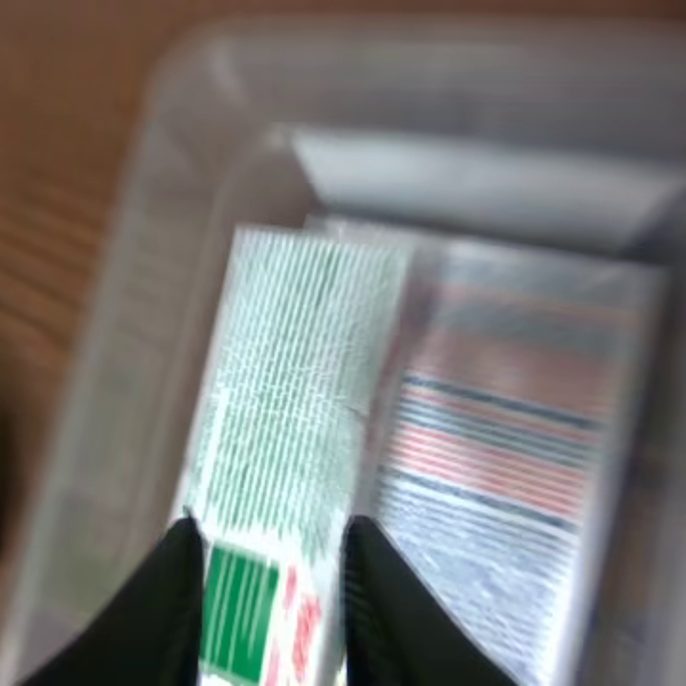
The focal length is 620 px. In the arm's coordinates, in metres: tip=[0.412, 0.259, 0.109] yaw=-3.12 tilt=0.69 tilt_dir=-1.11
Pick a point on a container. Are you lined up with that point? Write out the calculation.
Container: pixel (662, 145)
Where the gripper would land if lowered straight down: (375, 517)
Offset right in the picture: about 0.090 m
Offset up in the picture: about 0.115 m
Picture right, in the arm's axes = (cos(yaw), sin(yaw)) = (cos(-3.12), sin(-3.12)) = (-1.000, -0.022)
Picture up, in the arm's axes = (-sin(yaw), cos(yaw)) = (0.022, -1.000)
Move = offset right * picture right + offset up * picture up = 0.090 * (-1.000, -0.022) + 0.115 * (0.022, -1.000) = (-0.087, -0.117) m
Goal = tip + move = (0.412, 0.259) + (-0.087, -0.117) = (0.325, 0.142) m
Length of the move = sqrt((-0.087)^2 + (-0.117)^2) = 0.146 m
Lined up (within 0.02 m)? 0.146 >= 0.02, so no
